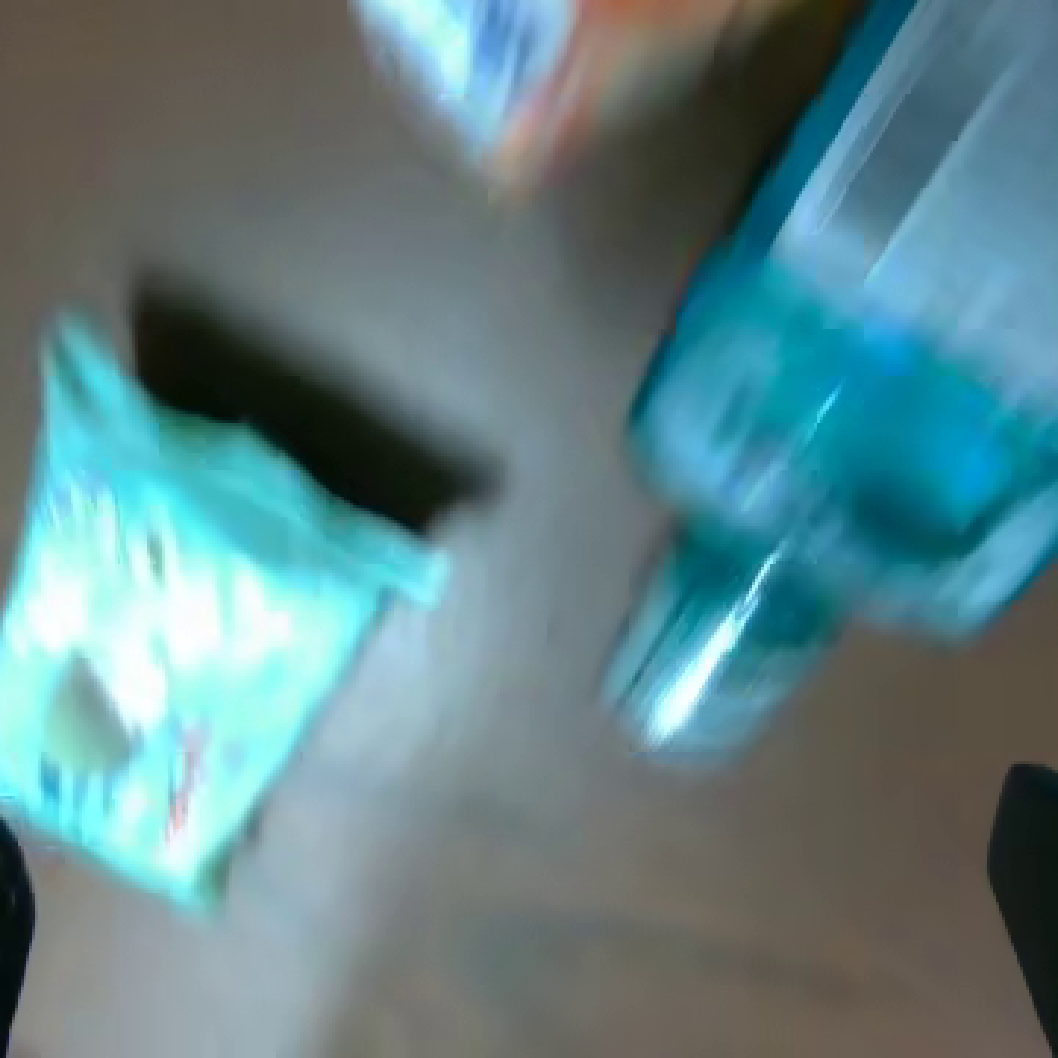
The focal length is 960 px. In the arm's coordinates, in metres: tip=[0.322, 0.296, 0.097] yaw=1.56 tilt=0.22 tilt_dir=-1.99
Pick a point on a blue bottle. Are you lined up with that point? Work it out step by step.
Blue bottle: at (959, 351)
Where the gripper would land: (589, 525)
Gap right in the image ~ 0.054 m
Gap up in the image ~ 0.044 m
Image right, in the arm's axes = (cos(yaw), sin(yaw)) = (cos(1.56), sin(1.56)) = (0.011, 1.000)
Image up, in the arm's axes = (-sin(yaw), cos(yaw)) = (-1.000, 0.011)
Move = gap right * image right + gap up * image up = 0.054 * (0.011, 1.000) + 0.044 * (-1.000, 0.011) = (-0.043, 0.054) m
Target = tip + move = (0.322, 0.296) + (-0.043, 0.054) = (0.279, 0.350) m
Length of the move = sqrt((-0.043)**2 + 0.054**2) = 0.069 m
Lined up (within 0.02 m)? 0.069 >= 0.02, so no
